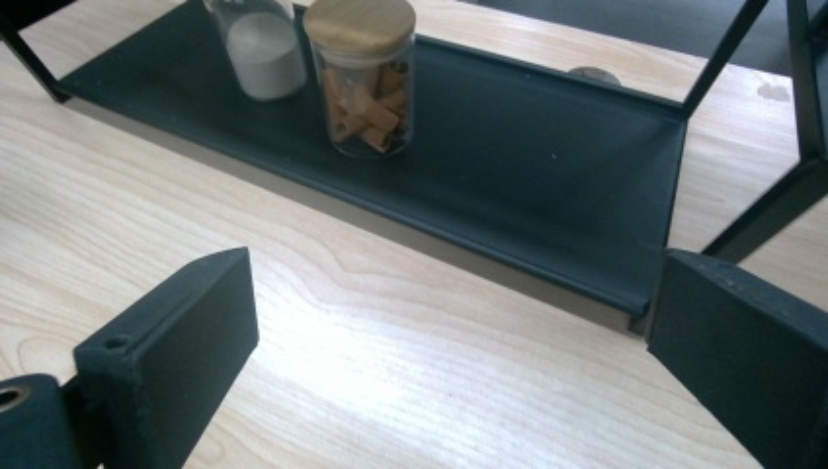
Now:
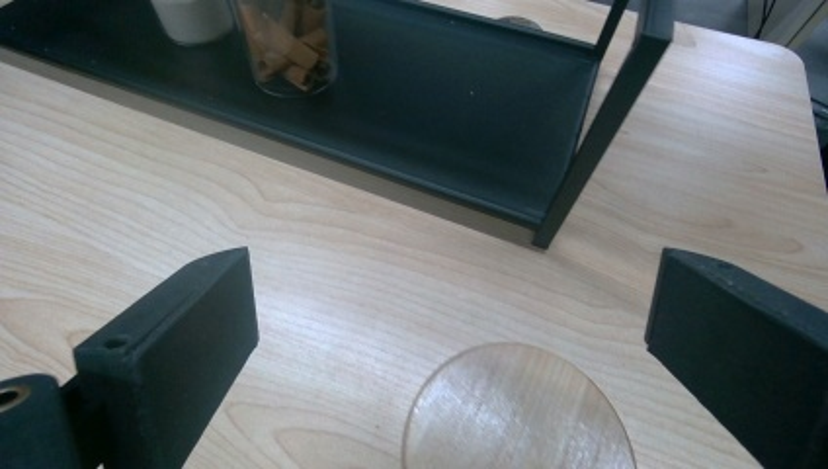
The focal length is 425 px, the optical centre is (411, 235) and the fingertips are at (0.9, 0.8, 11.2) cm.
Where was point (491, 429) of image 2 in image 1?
out of view
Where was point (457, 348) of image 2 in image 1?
[556, 451]
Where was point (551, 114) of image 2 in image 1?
[641, 181]
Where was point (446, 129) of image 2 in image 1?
[529, 197]
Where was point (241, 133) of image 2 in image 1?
[317, 196]
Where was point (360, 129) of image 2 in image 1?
[439, 196]
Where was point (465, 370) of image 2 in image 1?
out of view
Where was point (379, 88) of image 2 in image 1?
[457, 149]
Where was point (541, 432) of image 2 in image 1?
out of view
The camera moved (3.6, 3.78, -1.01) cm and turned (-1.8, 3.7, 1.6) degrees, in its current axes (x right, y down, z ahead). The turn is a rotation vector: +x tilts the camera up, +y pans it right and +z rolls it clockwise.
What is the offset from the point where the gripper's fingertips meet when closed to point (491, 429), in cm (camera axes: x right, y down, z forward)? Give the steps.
Same point in image 1: out of view, so can't triangulate
Depth: about 12.5 cm
Right of the camera = (x - centre x) * depth / focal length = (491 - 411) * 12.5 / 425 = 2.4 cm
Down from the camera = (y - centre y) * depth / focal length = (429 - 235) * 12.5 / 425 = 5.7 cm
From the fingertips = (right, down, depth) - fingertips = (2.4, 5.7, 12.5) - (0.9, 0.8, 11.2) = (1.5, 4.9, 1.3) cm
Between the fingers? no
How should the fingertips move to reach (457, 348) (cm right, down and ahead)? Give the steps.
Same point in image 1: (556, 451)
Lens distortion: small
With the camera's turn undone = (556, 451) rotated by (1.8, -3.7, -1.6) degrees = (530, 427)
Shift in y = 427 - 348 = 79 px
Pixels from centre = 427 - 235 = 192 px
Depth = (focal length * move down - pixels from centre * move ahead) / shift = (425 * 3.78 - 192 * (-1.01)) / 79 = (1606.5 - (-193.92)) / 79 = 1800.42 / 79 = 22.8 cm
Right of the camera = (x - centre x) * depth / focal length = (457 - 411) * 22.8 / 425 = 2.5 cm
Down from the camera = (y - centre y) * depth / focal length = (348 - 235) * 22.8 / 425 = 6.1 cm
From the fingertips = (right, down, depth) - fingertips = (2.5, 6.1, 22.8) - (0.9, 0.8, 11.2) = (1.6, 5.3, 11.6) cm
Between the fingers? no
